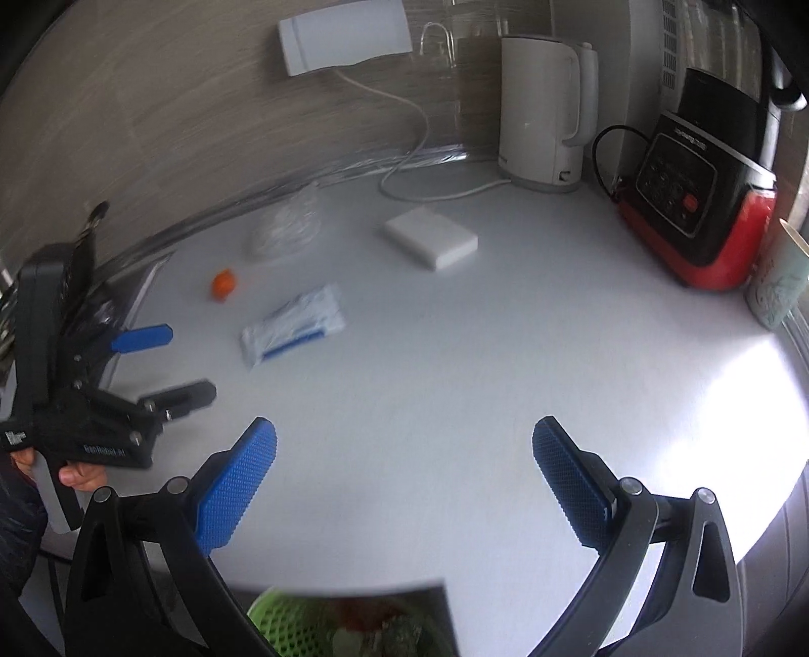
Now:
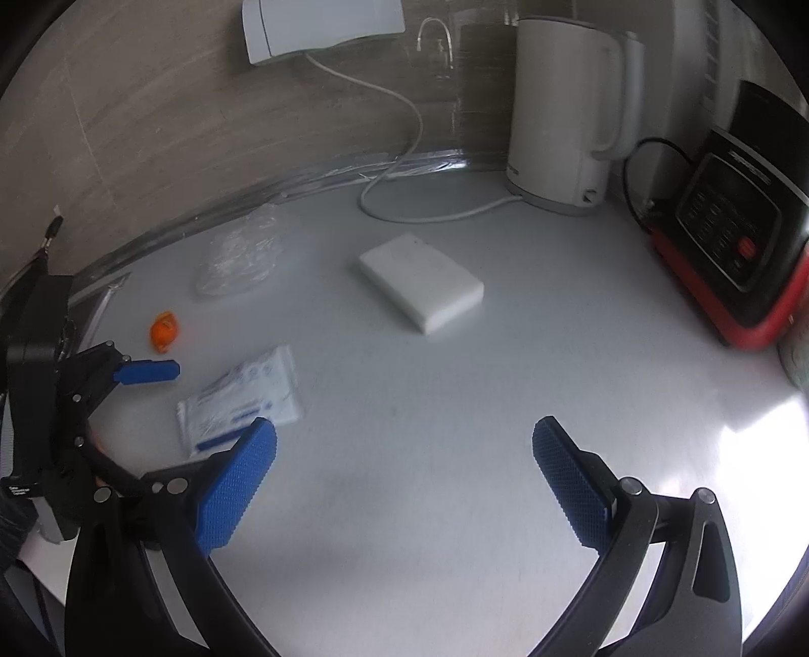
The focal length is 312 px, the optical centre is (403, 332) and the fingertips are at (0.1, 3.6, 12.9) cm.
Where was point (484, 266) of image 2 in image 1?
[482, 230]
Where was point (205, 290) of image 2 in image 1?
[261, 251]
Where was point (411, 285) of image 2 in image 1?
[424, 239]
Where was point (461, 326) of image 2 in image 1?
[463, 266]
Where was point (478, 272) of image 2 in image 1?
[475, 230]
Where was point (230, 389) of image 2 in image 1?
[290, 313]
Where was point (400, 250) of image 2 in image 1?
[415, 217]
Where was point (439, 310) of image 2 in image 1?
[446, 253]
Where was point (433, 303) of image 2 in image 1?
[441, 249]
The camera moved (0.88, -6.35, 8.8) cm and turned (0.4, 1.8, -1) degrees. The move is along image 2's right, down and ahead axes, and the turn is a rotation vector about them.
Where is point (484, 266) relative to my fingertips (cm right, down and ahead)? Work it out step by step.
Match in image 1: (482, 230)
Lens distortion: too large to triangulate
Estimated depth: about 28.2 cm
Right of the camera: about 7.6 cm
Down from the camera: about -6.2 cm
Offset = (right, down, depth) - fingertips = (7.6, -6.2, 28.2) - (0.1, 3.6, 12.9) = (7.5, -9.8, 15.3) cm
Would closing now pinch that exact spot? no
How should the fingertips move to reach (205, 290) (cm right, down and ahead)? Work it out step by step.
Match in image 1: (261, 251)
Lens distortion: too large to triangulate
Estimated depth: about 27.7 cm
Right of the camera: about -20.7 cm
Down from the camera: about -4.4 cm
Offset = (right, down, depth) - fingertips = (-20.7, -4.4, 27.7) - (0.1, 3.6, 12.9) = (-20.8, -8.0, 14.8) cm
Would closing now pinch that exact spot? no
